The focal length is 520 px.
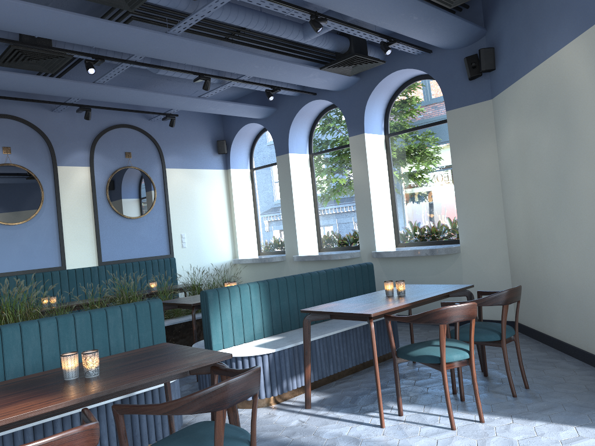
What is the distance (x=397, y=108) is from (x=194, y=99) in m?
2.96

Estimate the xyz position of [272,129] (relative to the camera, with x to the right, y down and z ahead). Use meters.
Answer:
(-0.42, -1.59, 8.73)

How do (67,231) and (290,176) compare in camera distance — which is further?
(290,176)

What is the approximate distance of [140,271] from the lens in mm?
8271

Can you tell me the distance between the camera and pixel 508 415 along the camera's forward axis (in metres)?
3.43

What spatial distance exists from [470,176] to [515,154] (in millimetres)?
804

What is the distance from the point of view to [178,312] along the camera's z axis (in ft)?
20.4

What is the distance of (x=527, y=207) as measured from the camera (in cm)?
531

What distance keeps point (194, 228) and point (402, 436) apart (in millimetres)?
6499

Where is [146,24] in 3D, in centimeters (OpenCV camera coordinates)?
(-173, -228, 591)

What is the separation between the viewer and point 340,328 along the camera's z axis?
15.3ft

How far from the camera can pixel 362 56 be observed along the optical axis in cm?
633

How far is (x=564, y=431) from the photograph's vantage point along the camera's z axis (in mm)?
3097

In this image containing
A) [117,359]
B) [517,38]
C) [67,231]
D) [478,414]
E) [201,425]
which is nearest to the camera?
[201,425]

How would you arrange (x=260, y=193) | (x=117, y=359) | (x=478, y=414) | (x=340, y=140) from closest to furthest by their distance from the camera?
1. (x=117, y=359)
2. (x=478, y=414)
3. (x=340, y=140)
4. (x=260, y=193)

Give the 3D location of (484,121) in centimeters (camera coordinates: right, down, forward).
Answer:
(220, -119, 606)

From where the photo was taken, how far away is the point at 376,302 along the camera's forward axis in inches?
156

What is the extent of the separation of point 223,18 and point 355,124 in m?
2.82

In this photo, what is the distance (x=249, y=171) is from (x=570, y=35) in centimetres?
660

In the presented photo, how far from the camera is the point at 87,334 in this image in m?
3.50

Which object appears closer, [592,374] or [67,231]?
[592,374]

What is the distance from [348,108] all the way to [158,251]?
12.8 feet

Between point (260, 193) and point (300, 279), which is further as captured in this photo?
point (260, 193)
